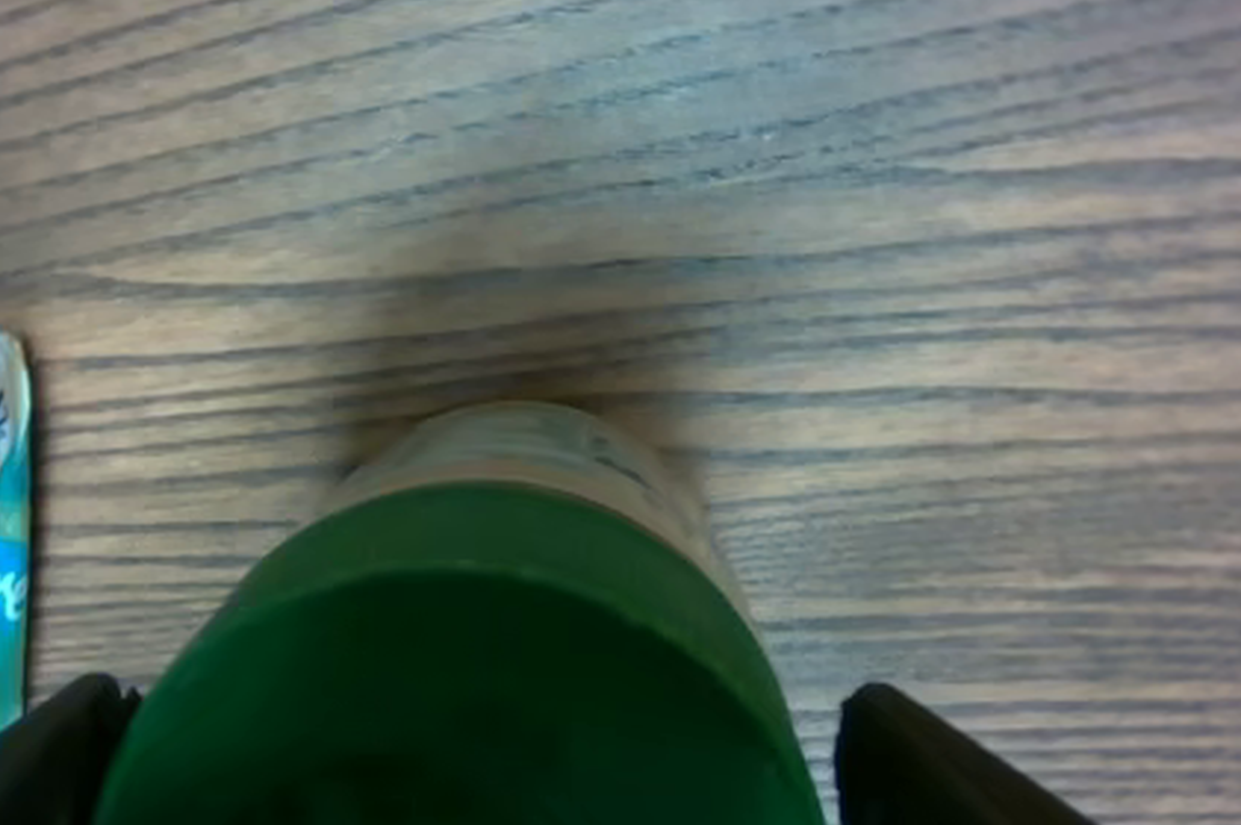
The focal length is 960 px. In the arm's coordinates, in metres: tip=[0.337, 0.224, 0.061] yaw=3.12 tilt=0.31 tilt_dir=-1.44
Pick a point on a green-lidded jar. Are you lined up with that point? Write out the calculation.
Green-lidded jar: pixel (458, 726)
Where the gripper would land: (511, 729)
Error right in the picture: about -0.003 m
Error up in the picture: about 0.012 m
Picture right, in the arm's axes = (cos(yaw), sin(yaw)) = (cos(3.12), sin(3.12)) = (-1.000, 0.022)
Picture up, in the arm's axes = (-sin(yaw), cos(yaw)) = (-0.022, -1.000)
Move = error right * picture right + error up * picture up = -0.003 * (-1.000, 0.022) + 0.012 * (-0.022, -1.000) = (0.003, -0.012) m
New position = tip + move = (0.337, 0.224) + (0.003, -0.012) = (0.340, 0.212) m
Distance to move = sqrt(0.003^2 + (-0.012)^2) = 0.012 m
Lined up (within 0.02 m)? 0.012 < 0.02, so yes
